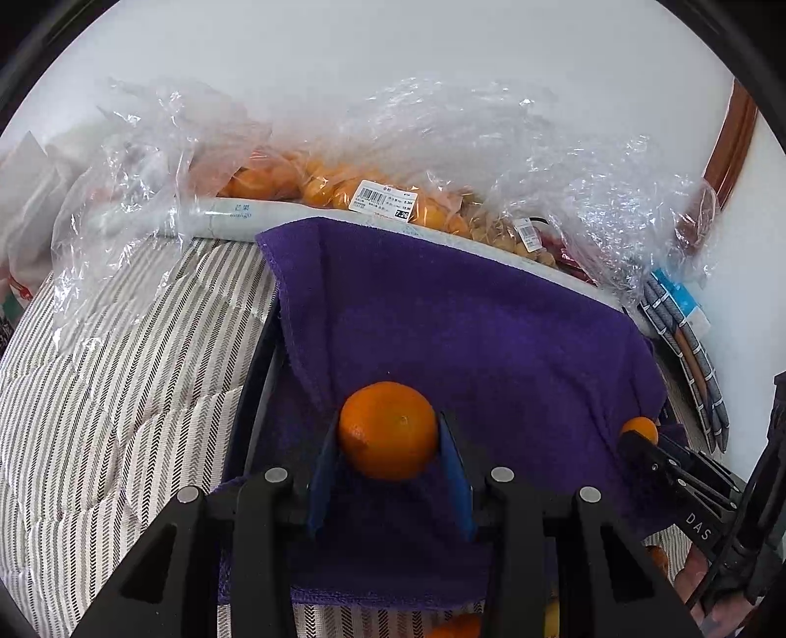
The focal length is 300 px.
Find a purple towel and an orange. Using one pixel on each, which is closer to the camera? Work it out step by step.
Purple towel: at (541, 373), depth ≈ 20.0 cm
Orange: at (388, 437), depth ≈ 9.9 cm
Depths: 9.9 < 20.0
Closer: orange
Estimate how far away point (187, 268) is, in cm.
18.5
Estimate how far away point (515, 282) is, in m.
0.22
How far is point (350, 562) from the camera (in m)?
0.10
